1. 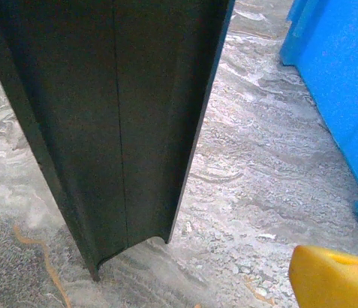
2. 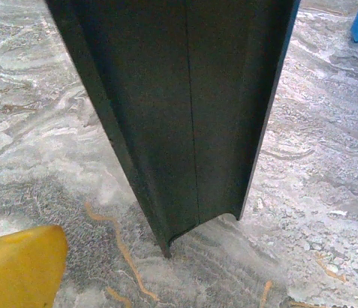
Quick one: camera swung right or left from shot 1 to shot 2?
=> left
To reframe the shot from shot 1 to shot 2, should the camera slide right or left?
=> left
